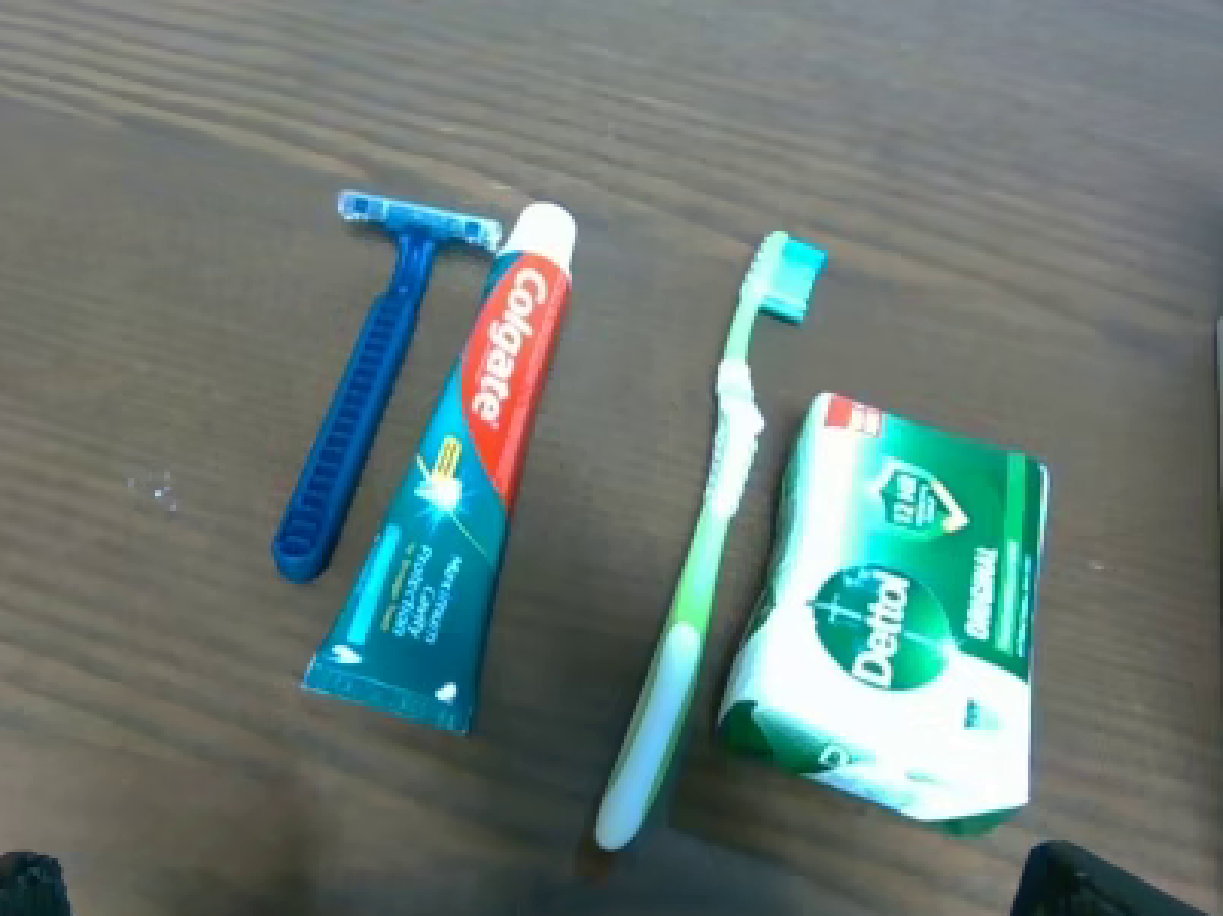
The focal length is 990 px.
I'd like to know the width of the green soap pack. Answer in mm. No need to be exact. Just the number.

52

Need depth of the toothbrush at pixel [786, 269] from the camera. Answer in mm. No need to be exact. Just the number.

277

Which sits further from the lens, the blue razor or the green soap pack?

blue razor

